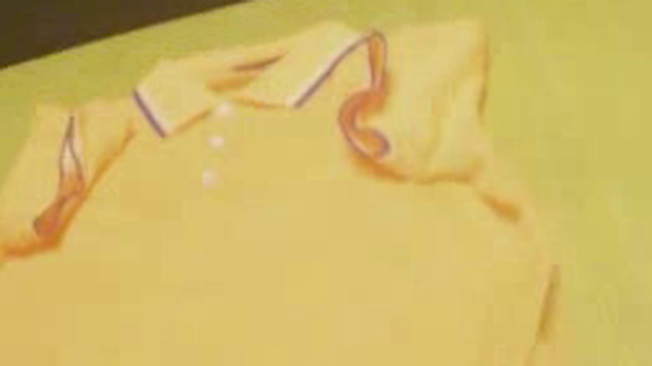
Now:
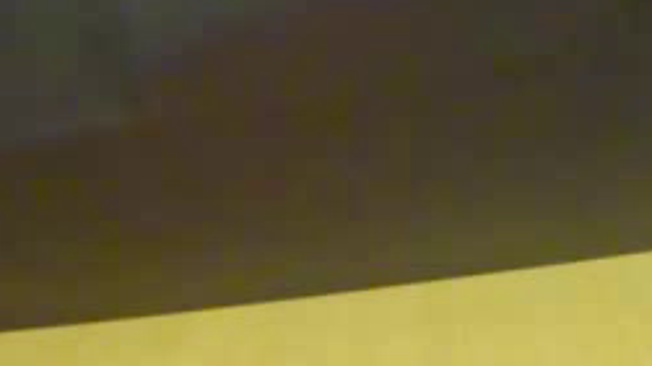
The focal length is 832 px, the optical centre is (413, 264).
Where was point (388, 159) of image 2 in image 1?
out of view
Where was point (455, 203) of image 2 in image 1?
out of view
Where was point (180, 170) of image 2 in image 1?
out of view
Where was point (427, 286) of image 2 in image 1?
out of view
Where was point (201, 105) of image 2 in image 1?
out of view
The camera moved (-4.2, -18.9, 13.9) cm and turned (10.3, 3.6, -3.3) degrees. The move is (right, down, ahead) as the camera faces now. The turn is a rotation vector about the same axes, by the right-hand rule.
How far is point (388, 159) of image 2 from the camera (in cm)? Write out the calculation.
In image 1: out of view, so can't triangulate
Estimated depth ~ 57.3 cm
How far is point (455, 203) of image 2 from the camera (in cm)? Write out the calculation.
In image 1: out of view, so can't triangulate
Estimated depth ~ 59.6 cm
